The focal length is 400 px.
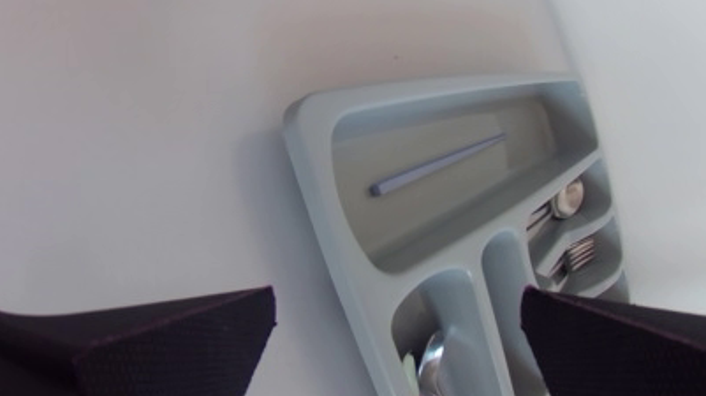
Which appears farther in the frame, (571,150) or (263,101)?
(571,150)

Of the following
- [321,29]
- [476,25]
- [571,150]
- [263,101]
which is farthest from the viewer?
[571,150]

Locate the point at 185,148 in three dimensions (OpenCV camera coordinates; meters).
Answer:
(-0.069, -0.020, 0.153)

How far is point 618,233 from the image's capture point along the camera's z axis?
37.0 centimetres

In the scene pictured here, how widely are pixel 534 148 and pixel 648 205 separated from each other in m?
0.369

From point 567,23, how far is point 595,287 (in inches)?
18.22

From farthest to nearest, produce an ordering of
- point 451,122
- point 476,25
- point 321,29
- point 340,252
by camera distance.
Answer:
point 476,25
point 451,122
point 321,29
point 340,252

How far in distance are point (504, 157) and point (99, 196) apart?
0.296 m

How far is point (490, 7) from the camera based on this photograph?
14.87 inches

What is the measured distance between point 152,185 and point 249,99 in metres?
0.060

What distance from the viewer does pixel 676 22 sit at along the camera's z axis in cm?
42.5

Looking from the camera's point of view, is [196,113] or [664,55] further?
[664,55]

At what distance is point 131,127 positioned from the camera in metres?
0.138

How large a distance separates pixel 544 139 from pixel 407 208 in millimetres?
248

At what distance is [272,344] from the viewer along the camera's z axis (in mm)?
162

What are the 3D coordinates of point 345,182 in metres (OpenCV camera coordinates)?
(-0.004, -0.008, 0.203)

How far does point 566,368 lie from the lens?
0.070 m

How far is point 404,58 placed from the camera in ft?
0.842

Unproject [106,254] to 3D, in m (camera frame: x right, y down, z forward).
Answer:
(-0.090, 0.020, 0.125)

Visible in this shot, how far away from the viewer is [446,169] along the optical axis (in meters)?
0.262

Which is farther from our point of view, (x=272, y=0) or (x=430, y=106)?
(x=430, y=106)

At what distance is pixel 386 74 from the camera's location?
24.1 centimetres

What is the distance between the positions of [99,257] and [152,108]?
6.2 centimetres
